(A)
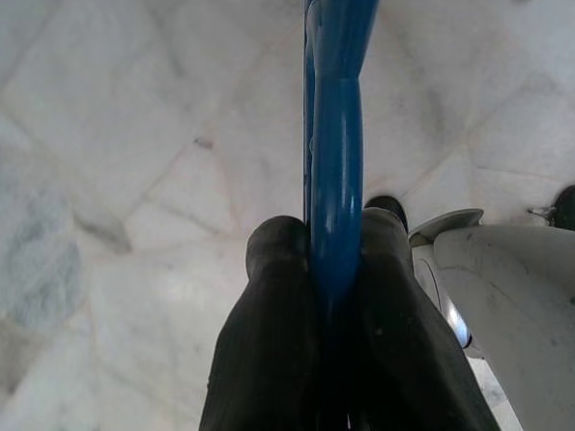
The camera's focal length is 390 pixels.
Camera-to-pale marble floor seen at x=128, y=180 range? 67.3 cm
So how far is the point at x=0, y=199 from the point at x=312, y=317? 84.7 cm
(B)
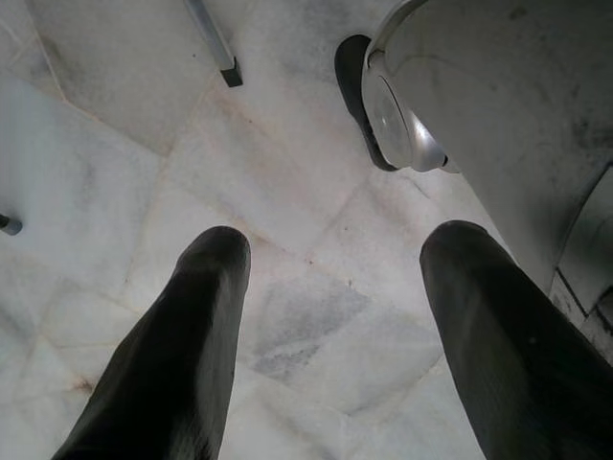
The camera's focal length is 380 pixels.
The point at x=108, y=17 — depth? 51.0 cm
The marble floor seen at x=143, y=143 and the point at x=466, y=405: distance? 58.5 cm
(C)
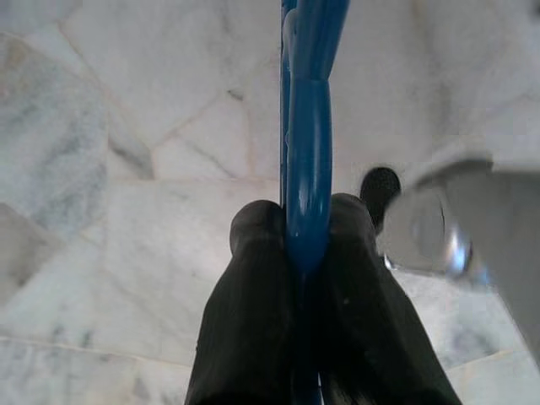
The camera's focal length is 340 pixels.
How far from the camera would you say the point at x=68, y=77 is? 67.9 cm
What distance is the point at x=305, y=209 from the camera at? 6.8 cm
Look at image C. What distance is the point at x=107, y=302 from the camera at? 73.9 cm
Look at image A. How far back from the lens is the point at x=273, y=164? 61.2 cm
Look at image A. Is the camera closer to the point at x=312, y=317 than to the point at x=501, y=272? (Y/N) Y
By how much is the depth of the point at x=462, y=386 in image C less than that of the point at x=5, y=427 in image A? 14.6 cm
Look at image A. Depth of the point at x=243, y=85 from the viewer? 60.2 cm
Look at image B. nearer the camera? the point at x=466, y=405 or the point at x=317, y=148 the point at x=466, y=405
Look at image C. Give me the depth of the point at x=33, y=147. 71.6 cm
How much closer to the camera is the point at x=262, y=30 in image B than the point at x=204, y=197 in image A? 14.9 cm
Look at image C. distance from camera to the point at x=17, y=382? 81.5 cm
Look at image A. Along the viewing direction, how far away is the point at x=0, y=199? 71.9 cm
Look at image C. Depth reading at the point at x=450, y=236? 24.8 cm
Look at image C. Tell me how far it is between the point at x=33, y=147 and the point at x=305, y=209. 83.5 cm
